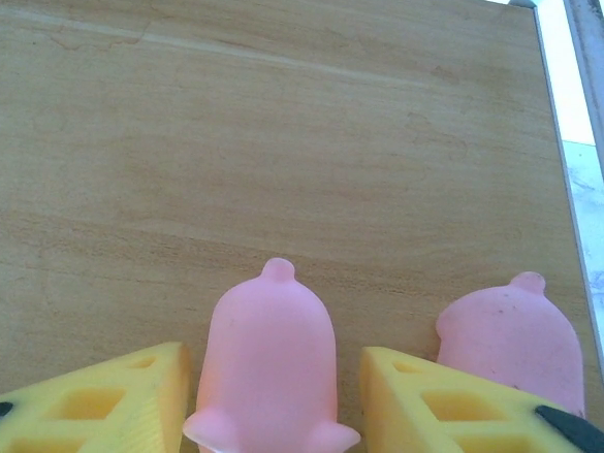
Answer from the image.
Which side would I find the pink toy at (504, 334) on relative to my fingers, left or right?
(A) right
(B) left
Answer: (A)
